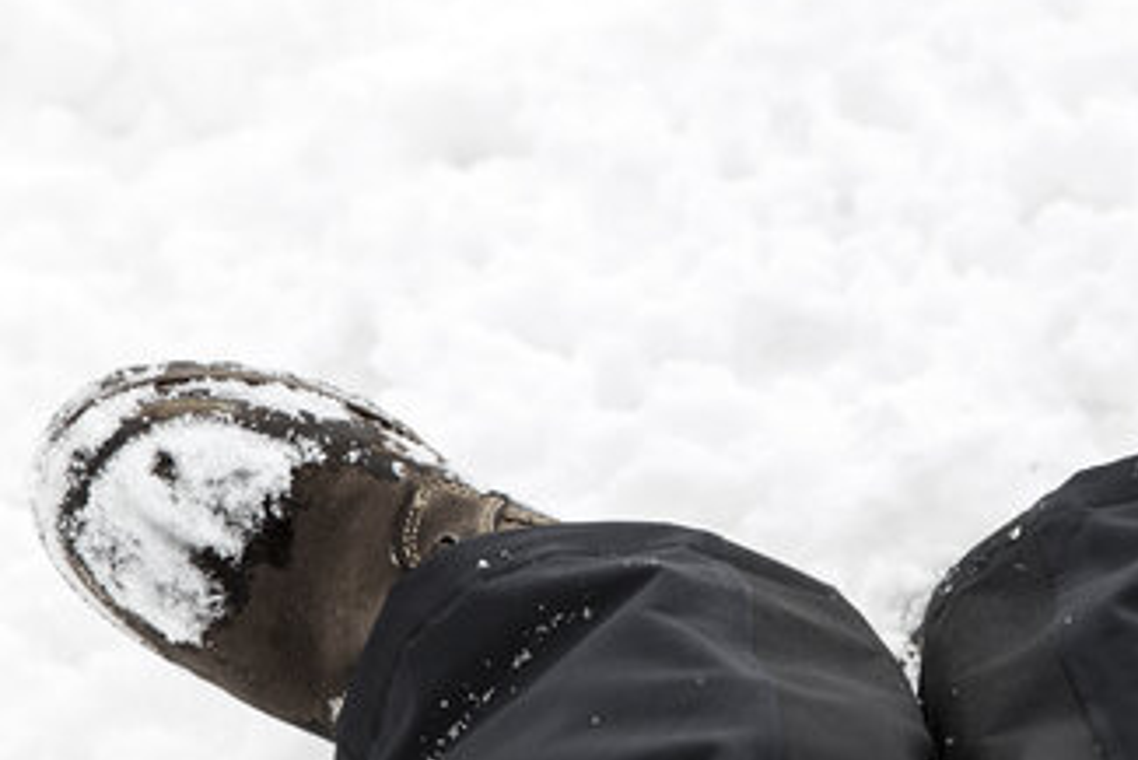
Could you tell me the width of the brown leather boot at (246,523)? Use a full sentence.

The brown leather boot at (246,523) has a width of 4.1 inches.

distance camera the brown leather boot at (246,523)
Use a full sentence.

The depth of the brown leather boot at (246,523) is 32.7 inches.

